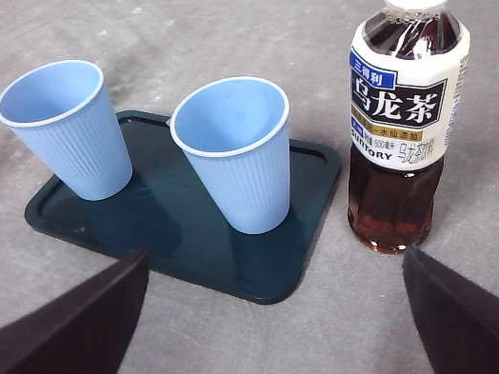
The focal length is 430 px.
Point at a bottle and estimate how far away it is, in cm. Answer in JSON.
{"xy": [410, 49], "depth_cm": 20.5}
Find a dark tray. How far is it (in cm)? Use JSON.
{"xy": [165, 213], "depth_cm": 37.2}
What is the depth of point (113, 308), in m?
0.100
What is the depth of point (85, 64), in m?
0.358
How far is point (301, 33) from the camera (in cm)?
54.2
